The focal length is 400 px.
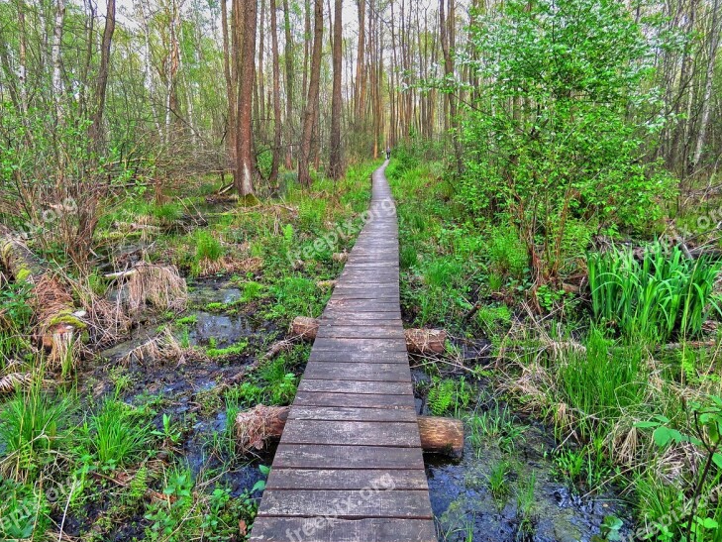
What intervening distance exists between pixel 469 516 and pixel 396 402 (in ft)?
2.66

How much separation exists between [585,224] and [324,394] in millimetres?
4761

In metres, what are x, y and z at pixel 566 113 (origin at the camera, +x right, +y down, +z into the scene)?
(2.30, -1.77, 4.45)

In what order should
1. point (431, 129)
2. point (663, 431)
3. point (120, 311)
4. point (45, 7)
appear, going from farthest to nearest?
point (431, 129)
point (45, 7)
point (120, 311)
point (663, 431)

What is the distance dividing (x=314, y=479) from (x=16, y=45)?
14.8m

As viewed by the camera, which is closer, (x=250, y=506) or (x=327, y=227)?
(x=250, y=506)

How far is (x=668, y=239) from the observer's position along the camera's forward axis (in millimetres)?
5266

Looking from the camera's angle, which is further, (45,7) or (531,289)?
(45,7)

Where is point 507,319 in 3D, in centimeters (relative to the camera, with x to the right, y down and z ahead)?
(166, 55, 455)

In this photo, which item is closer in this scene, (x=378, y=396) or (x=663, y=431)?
(x=663, y=431)

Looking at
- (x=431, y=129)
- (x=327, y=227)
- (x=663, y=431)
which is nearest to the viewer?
(x=663, y=431)

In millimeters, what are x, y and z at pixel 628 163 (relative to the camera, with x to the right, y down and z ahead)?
(3316, -1329, 4921)

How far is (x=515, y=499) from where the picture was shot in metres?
2.50

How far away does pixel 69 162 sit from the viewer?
5125mm

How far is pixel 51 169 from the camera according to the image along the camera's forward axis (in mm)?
5113

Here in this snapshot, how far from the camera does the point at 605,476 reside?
2.62 metres

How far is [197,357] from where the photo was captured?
165 inches

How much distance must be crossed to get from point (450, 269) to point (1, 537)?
510cm

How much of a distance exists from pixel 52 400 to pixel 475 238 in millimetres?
5209

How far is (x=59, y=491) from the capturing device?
2441mm

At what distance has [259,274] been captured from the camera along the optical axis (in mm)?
6650

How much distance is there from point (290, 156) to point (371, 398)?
21.7 m

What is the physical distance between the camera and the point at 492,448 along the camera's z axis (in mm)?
2953
